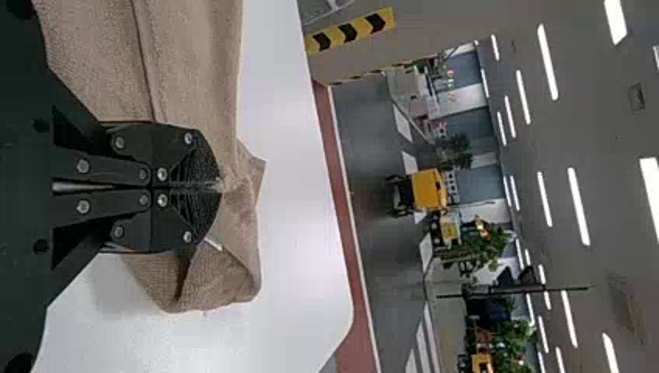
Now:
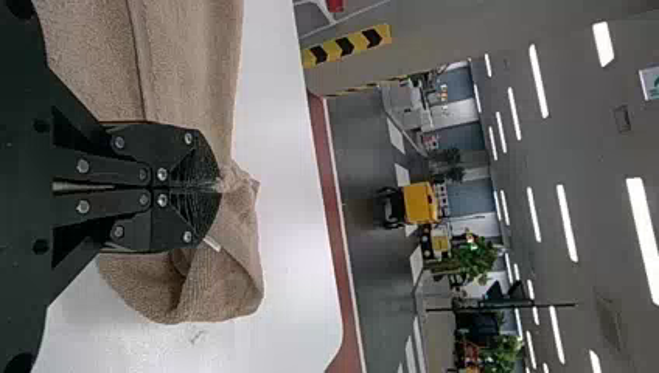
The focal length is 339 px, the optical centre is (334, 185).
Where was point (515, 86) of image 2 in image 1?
[523, 68]
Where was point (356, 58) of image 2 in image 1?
[360, 44]
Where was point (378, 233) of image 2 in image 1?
[387, 222]
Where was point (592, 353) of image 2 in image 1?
[606, 336]
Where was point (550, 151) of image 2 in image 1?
[561, 134]
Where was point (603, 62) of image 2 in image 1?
[616, 41]
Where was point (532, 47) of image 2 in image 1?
[541, 27]
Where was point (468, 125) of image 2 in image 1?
[476, 110]
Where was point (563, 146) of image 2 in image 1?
[574, 129]
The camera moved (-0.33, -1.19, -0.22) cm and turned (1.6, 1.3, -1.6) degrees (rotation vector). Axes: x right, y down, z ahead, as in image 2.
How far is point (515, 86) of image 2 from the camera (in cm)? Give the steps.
Same point in image 1: (523, 68)
Lens distortion: small
Without the rotation = (523, 68) rotated by (-1.6, -1.3, 1.6) degrees = (514, 85)
Parallax in x = 514 - 515 = -1 px, too small to triangulate
Depth by eye ~ 728.8 cm
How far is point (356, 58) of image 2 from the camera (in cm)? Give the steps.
Same point in image 1: (360, 44)
Lens distortion: small
Without the rotation = (360, 44) rotated by (-1.6, -1.3, 1.6) degrees = (356, 56)
Parallax in y = 56 - 58 = -2 px, too small to triangulate
Depth by eye ~ 238.7 cm
